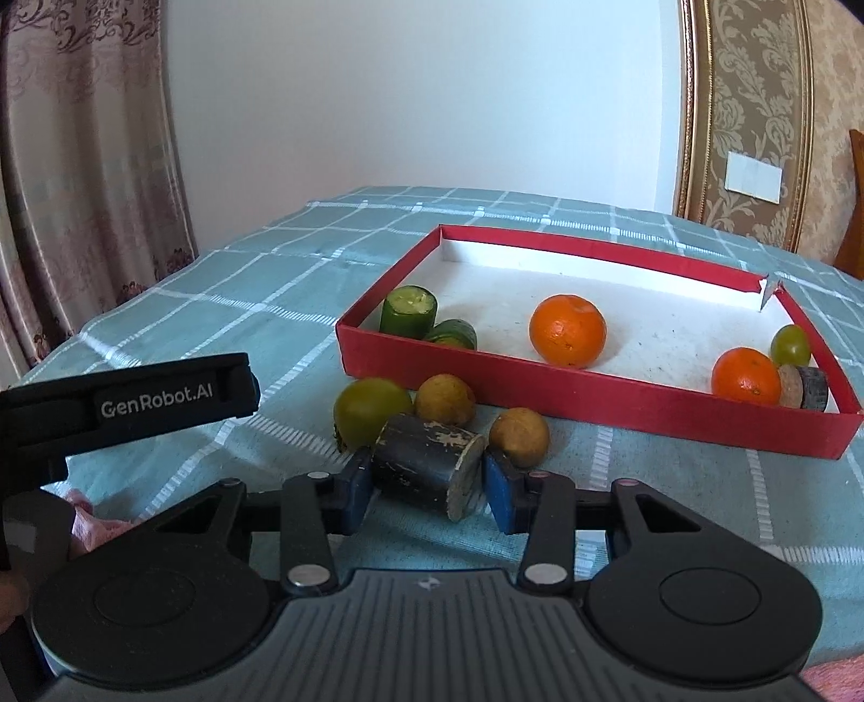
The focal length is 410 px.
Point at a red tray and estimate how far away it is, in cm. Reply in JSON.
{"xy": [593, 400], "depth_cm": 18.0}
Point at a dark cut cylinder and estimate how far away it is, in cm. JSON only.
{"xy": [426, 465], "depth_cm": 13.4}
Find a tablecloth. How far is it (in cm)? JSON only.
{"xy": [260, 303], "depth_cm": 32.1}
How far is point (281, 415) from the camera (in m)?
0.206
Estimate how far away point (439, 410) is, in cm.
17.6
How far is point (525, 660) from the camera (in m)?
0.039
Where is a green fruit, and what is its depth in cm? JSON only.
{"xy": [369, 410], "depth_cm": 16.5}
